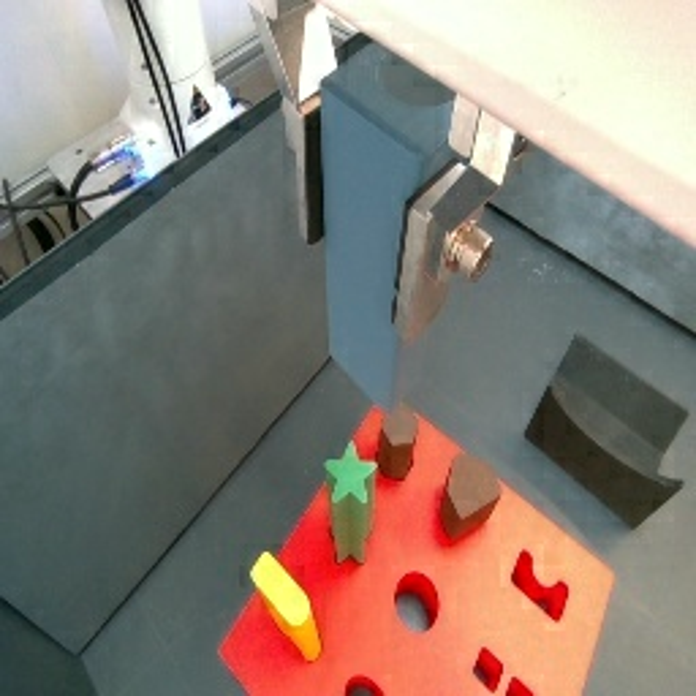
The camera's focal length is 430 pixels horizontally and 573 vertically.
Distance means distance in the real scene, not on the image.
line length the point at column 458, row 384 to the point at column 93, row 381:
14.7 in
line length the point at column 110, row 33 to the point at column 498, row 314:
32.0 in
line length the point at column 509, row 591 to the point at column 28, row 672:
14.7 in
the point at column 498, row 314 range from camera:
21.2 in
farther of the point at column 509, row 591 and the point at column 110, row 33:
The point at column 110, row 33
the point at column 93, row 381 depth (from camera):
14.7 in
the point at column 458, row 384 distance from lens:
19.4 in
